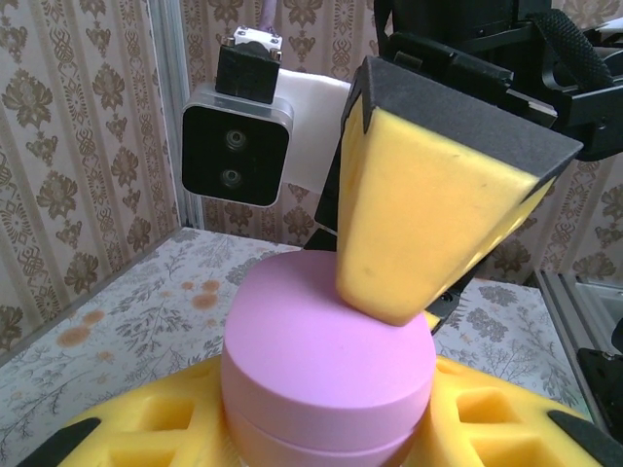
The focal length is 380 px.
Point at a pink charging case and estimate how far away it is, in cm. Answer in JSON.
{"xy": [327, 384], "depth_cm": 5.5}
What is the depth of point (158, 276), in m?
0.65
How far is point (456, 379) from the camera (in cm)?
7.2
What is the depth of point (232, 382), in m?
0.06
